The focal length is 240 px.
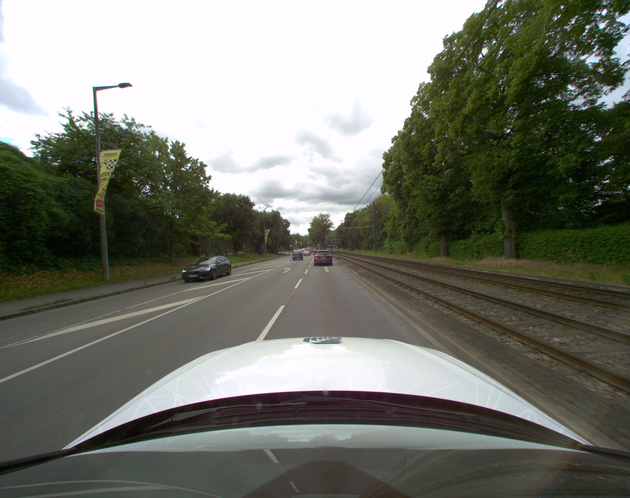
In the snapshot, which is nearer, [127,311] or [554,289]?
[127,311]

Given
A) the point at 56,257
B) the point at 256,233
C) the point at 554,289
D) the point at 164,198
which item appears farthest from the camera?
the point at 256,233

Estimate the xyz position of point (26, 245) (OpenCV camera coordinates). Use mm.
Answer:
(-13473, -85, 10848)

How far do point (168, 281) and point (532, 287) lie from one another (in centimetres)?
1815

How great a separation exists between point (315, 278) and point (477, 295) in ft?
23.4

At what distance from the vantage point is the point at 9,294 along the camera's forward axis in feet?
29.9

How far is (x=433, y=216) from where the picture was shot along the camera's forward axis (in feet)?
67.7

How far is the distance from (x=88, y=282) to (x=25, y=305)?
174 inches

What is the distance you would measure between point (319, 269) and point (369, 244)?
153ft

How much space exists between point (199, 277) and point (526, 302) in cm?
1503

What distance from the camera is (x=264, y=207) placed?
60858 mm

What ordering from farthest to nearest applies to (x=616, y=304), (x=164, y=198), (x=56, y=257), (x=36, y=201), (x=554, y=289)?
(x=164, y=198) → (x=56, y=257) → (x=36, y=201) → (x=554, y=289) → (x=616, y=304)

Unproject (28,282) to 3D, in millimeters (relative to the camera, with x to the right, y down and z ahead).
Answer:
(-13011, 1526, 10550)

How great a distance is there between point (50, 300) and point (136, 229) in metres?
9.22

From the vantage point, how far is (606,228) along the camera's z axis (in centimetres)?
1039

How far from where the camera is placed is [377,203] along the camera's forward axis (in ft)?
171

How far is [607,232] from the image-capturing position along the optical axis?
10067mm

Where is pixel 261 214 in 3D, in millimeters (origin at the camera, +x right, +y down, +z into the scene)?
(-17424, -9786, 70424)

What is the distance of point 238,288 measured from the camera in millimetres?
9818

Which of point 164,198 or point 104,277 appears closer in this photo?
point 104,277

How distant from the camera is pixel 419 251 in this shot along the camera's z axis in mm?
27883

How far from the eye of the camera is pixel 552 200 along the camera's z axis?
1382cm

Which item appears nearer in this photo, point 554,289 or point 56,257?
point 554,289
